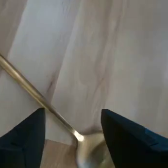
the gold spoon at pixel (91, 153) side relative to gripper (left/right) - Right
